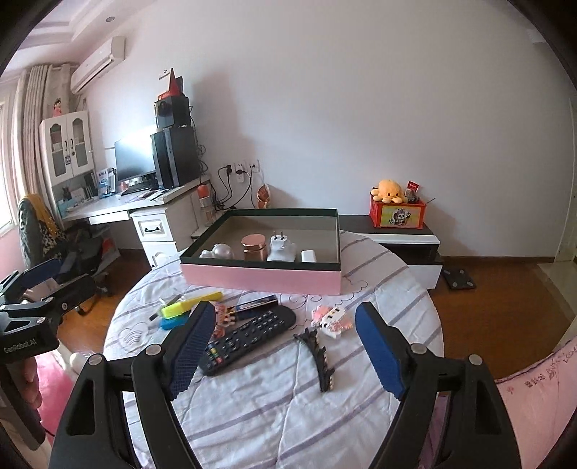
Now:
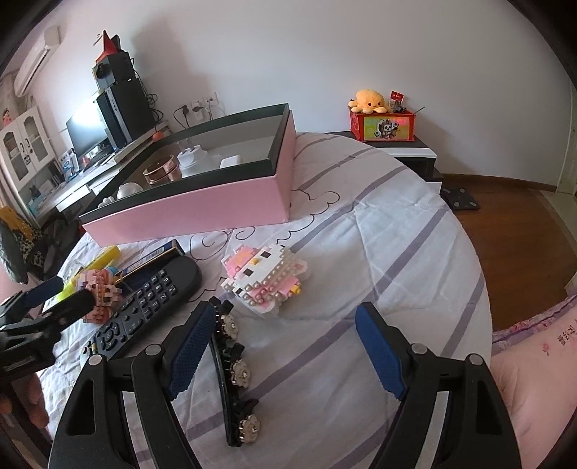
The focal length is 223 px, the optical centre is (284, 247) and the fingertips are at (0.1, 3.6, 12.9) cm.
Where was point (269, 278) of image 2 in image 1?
[340, 320]
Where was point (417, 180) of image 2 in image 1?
[411, 276]
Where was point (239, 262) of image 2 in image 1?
[322, 312]
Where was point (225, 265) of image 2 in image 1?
[313, 313]
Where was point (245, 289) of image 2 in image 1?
[329, 324]
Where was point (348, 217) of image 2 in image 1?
[372, 296]
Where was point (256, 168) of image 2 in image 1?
[330, 266]
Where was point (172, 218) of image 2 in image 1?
[265, 281]
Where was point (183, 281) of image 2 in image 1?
[287, 319]
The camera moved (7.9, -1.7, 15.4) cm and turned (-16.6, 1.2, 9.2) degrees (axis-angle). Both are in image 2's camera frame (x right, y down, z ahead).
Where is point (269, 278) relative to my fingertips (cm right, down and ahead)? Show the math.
In image 1: (340, 320)
Lens distortion: too large to triangulate
Depth ≈ 12.0 cm
Right of the camera = (x - centre x) * depth / focal length = (269 - 284) * 12.0 / 223 = -0.8 cm
Down from the camera = (y - centre y) * depth / focal length = (278 - 247) * 12.0 / 223 = 1.7 cm
From the fingertips = (right, down, depth) - fingertips = (-0.8, 1.7, 12.0) - (0.1, 3.6, 12.9) = (-0.9, -1.9, -0.9) cm
Between the fingers? no
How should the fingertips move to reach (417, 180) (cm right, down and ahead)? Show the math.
In image 1: (411, 276)
Lens distortion: too large to triangulate
Depth ≈ 19.5 cm
Right of the camera ≈ 14.0 cm
Down from the camera ≈ -7.0 cm
From the fingertips = (right, down, depth) - fingertips = (14.0, -7.0, 19.5) - (0.1, 3.6, 12.9) = (13.9, -10.6, 6.6) cm
Between the fingers? no
